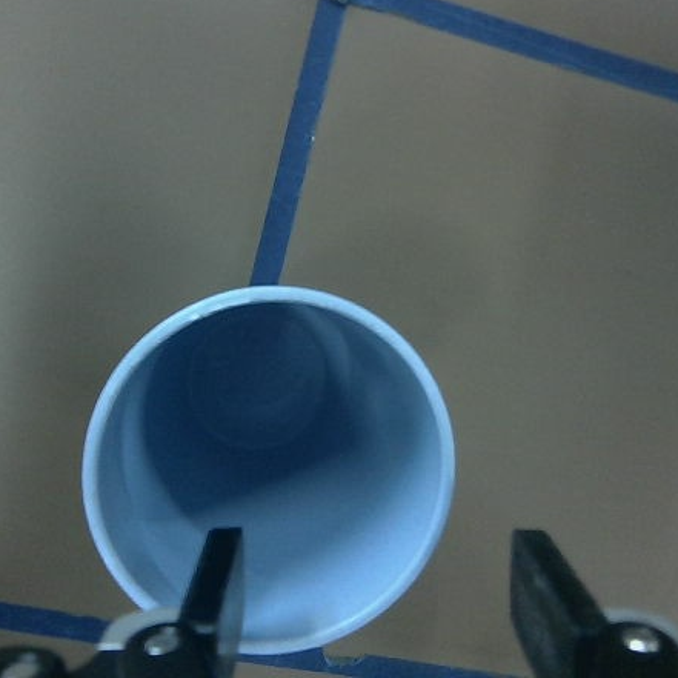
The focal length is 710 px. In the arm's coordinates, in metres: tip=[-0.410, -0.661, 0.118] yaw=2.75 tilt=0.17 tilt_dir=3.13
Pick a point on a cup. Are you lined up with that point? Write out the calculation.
Cup: at (272, 412)
Where the gripper would land: (354, 530)
Offset right in the image ≈ -0.014 m
Offset up in the image ≈ 0.016 m
Image right, in the arm's axes = (cos(yaw), sin(yaw)) = (cos(2.75), sin(2.75)) = (-0.924, 0.382)
Image up, in the arm's axes = (-sin(yaw), cos(yaw)) = (-0.382, -0.924)
Move = offset right × image right + offset up × image up = -0.014 × (-0.924, 0.382) + 0.016 × (-0.382, -0.924) = (0.007, -0.020) m
New position = tip + move = (-0.410, -0.661) + (0.007, -0.020) = (-0.403, -0.681) m
Distance to move = √(0.007² + (-0.020)²) = 0.021 m
Lined up (within 0.02 m)? 0.021 ≥ 0.02, so no
